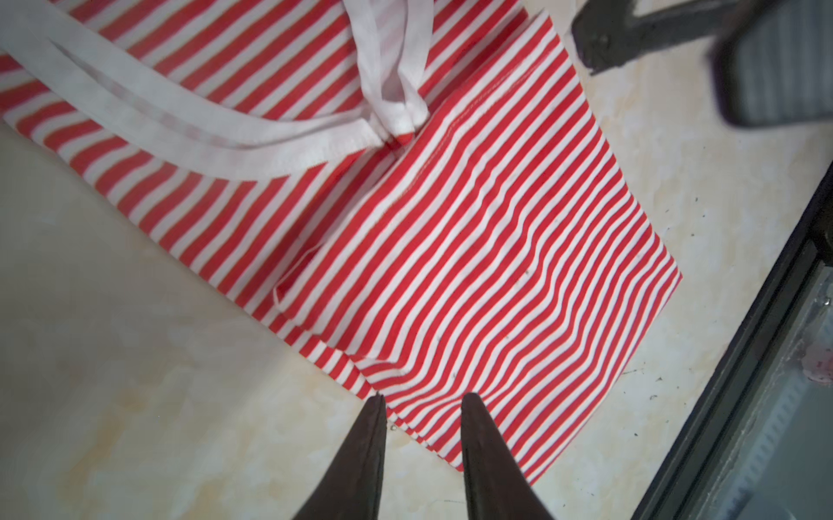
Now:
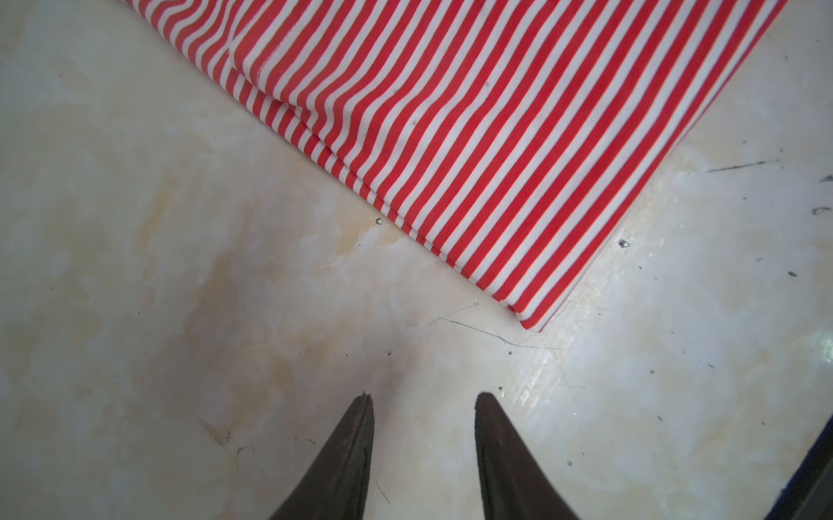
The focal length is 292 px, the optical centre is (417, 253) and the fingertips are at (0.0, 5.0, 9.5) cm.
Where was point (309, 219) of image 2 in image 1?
[323, 435]
